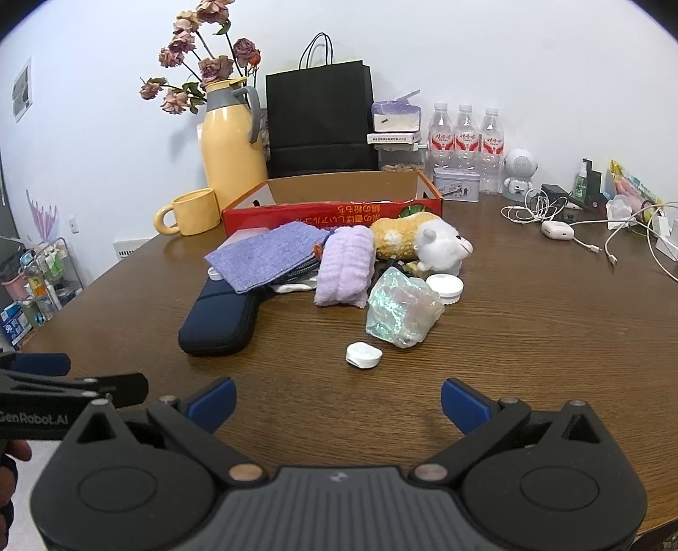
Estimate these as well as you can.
What's the camera's distance to the cloth at (347, 265)? No need to be exact. Reply in plain English.
Answer:
It's 31 cm away.
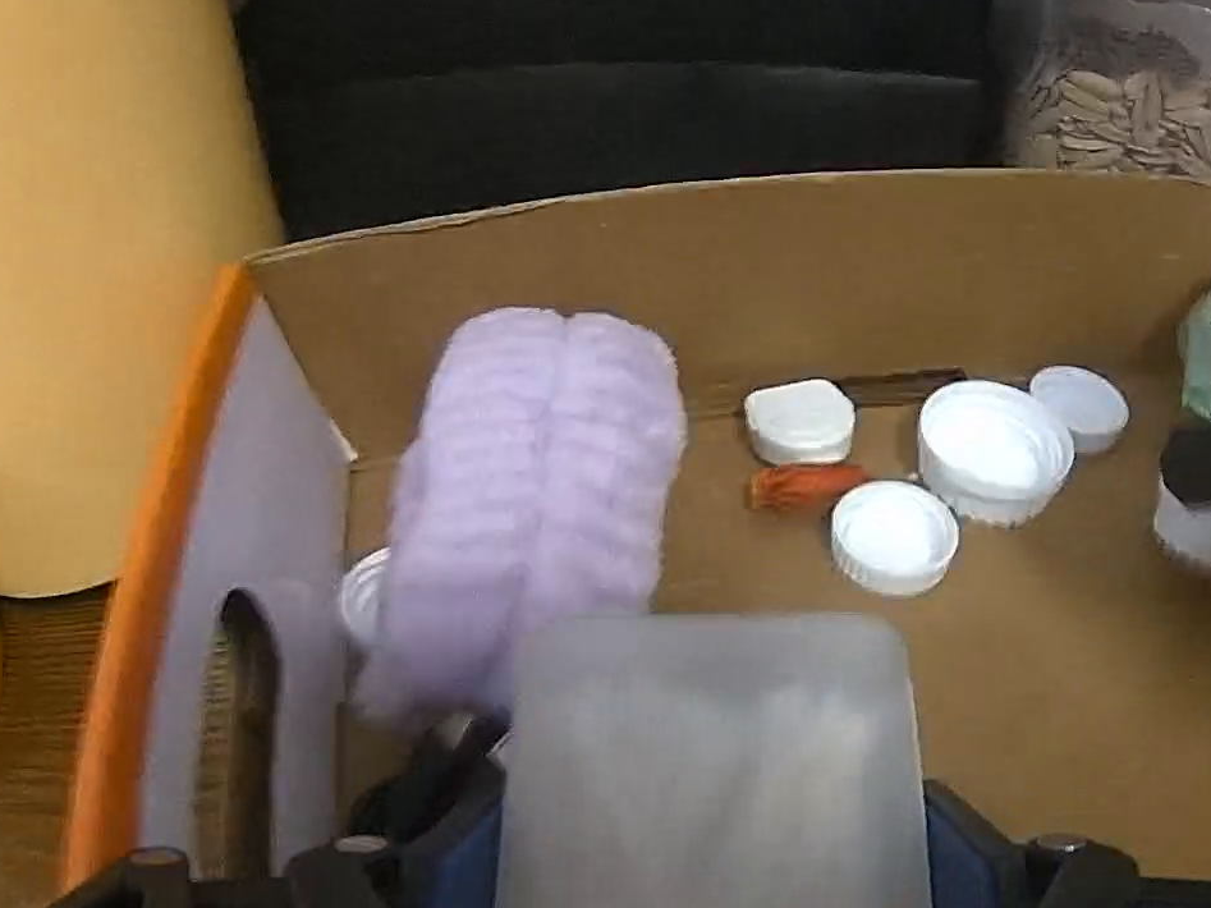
What's the camera's distance to the purple towel at (530, 493)? No need to be exact. Reply in plain English.
Answer:
It's 17 cm away.
